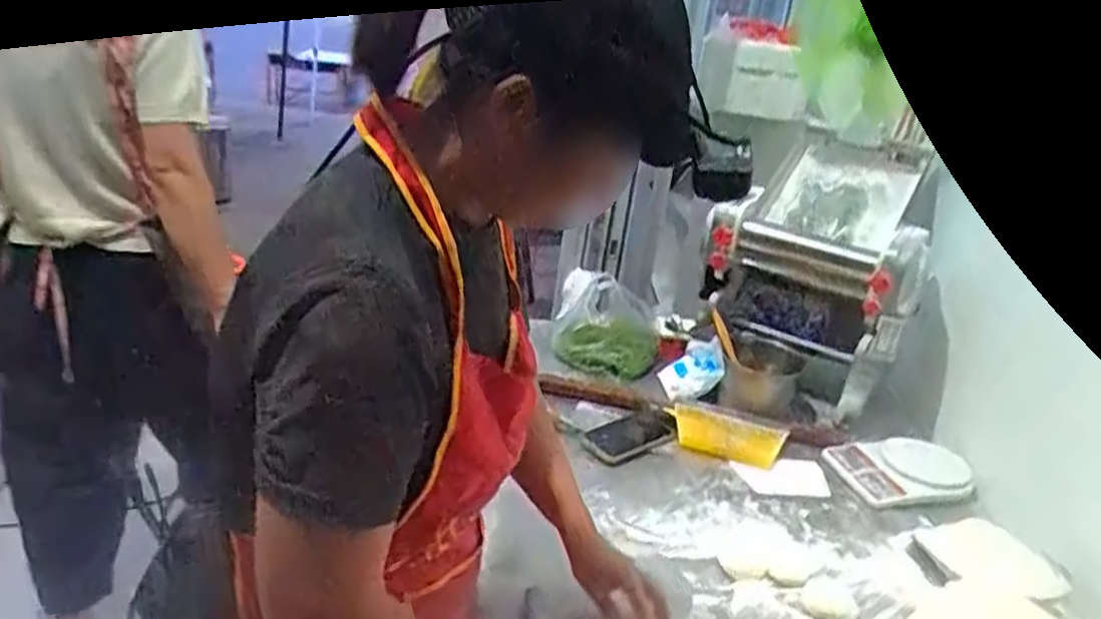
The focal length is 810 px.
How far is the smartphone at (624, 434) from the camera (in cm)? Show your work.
Opposite edges: (586, 449), (673, 419)
Actual span across the view: about 14.9 cm
Apparent span = sqrt((673 - 586)^2 + (449 - 419)^2) = 92 px
Distance from the camera = focal length * actual span / apparent span = 810 * 14.9 / 92 = 131.2 cm
